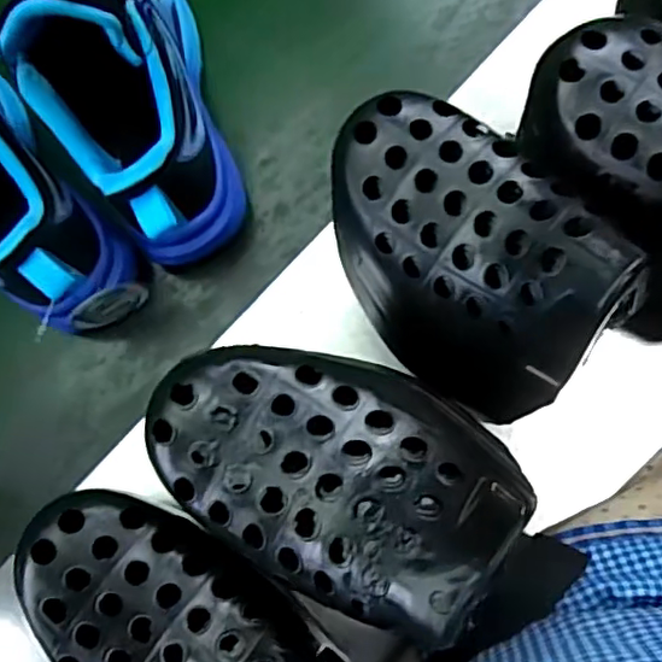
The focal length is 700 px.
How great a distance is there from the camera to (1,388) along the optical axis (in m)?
0.484

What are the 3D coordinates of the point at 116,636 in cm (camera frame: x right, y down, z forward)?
(-8.3, 11.8, 26.0)

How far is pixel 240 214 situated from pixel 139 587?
25.8cm

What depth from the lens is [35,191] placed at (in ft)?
1.309

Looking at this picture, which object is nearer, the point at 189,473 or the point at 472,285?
the point at 189,473

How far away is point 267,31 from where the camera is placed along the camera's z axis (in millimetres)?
504

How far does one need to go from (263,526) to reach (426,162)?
0.174m

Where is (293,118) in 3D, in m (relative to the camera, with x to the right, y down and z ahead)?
(-0.024, -0.139, 0.487)

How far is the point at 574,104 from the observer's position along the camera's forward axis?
0.996 ft

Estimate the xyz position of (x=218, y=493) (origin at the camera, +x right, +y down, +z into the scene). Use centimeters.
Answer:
(-4.1, 6.0, 25.1)

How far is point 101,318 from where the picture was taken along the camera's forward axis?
0.433m

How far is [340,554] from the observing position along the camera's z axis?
0.230 m

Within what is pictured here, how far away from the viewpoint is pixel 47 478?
46.2 centimetres

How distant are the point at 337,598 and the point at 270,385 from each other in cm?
8.1

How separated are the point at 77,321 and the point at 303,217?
0.155 metres

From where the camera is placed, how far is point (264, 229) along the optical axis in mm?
472

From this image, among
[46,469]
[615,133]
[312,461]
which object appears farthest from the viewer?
[46,469]

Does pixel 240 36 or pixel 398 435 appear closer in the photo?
pixel 398 435

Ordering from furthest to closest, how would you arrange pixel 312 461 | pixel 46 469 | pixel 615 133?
1. pixel 46 469
2. pixel 615 133
3. pixel 312 461

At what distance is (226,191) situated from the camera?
1.447ft

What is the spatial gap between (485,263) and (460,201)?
1.16 inches

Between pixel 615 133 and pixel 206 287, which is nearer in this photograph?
pixel 615 133

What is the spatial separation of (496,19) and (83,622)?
42.6cm
